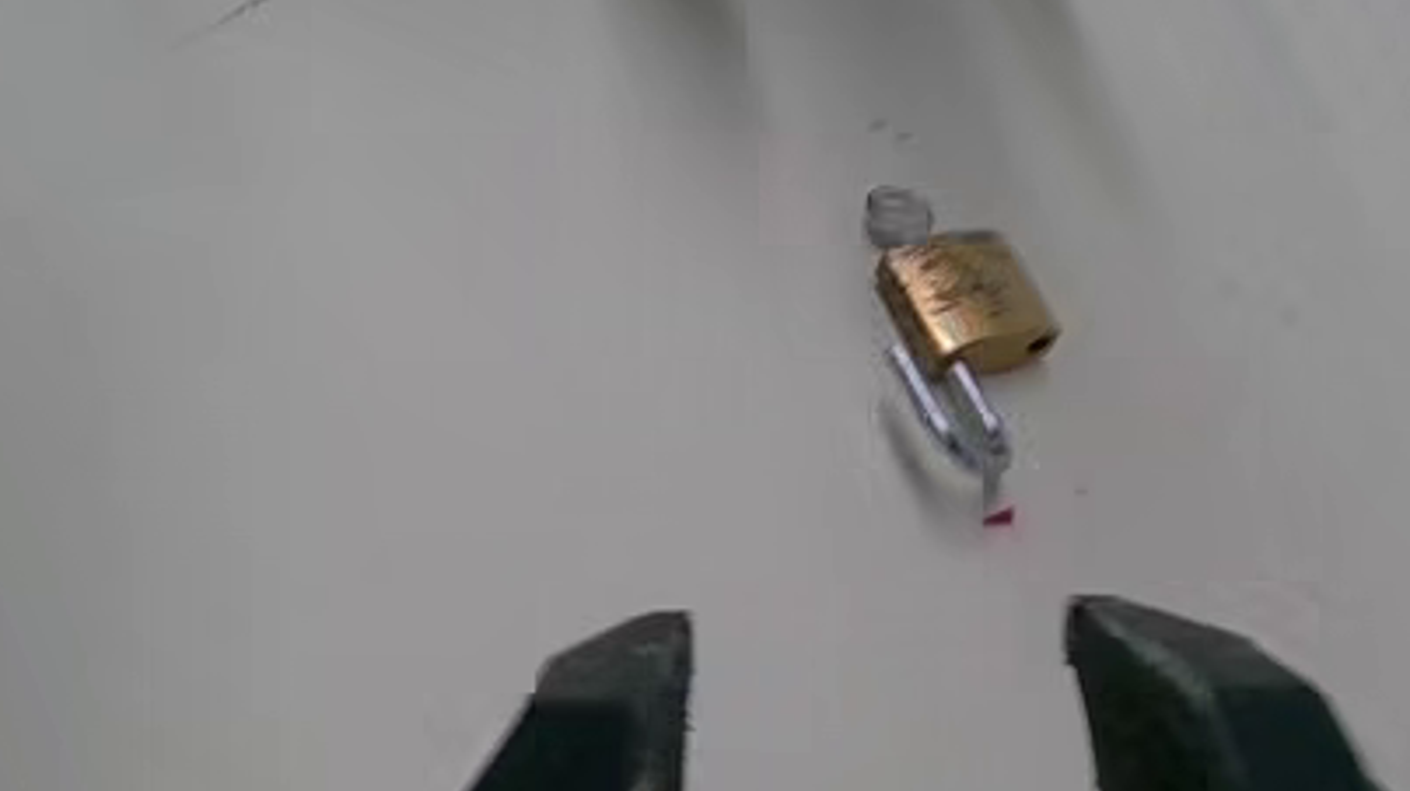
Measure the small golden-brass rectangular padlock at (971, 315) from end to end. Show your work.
Real size ≈ 2.5 cm
Edges: (931, 235), (1000, 373)
Size in pixels = √((1000 - 931)² + (373 - 235)²) = 154 px
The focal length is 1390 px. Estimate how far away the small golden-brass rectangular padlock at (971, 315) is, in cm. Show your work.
Distance = focal length · real size / size in pixels = 1390 · 2.5 / 154 = 22.6 cm
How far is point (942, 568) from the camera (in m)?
0.205
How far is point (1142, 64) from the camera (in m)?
0.268
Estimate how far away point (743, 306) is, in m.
0.226
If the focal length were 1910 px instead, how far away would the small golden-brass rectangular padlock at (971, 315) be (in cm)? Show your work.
Distance = focal length · real size / size in pixels = 1910 · 2.5 / 154 = 31.0 cm
